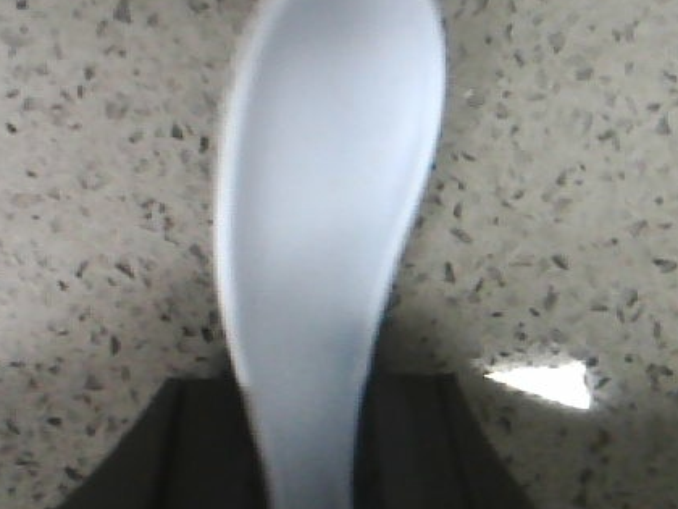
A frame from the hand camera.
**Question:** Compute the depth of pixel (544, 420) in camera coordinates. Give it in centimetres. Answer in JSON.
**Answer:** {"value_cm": 13.4}

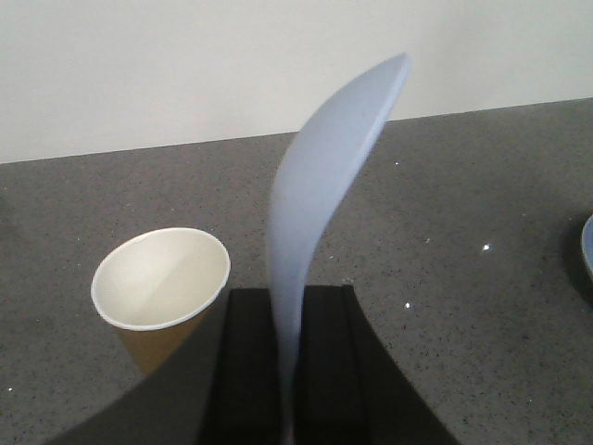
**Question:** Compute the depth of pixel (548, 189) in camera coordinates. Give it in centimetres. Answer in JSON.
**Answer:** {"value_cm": 56.1}

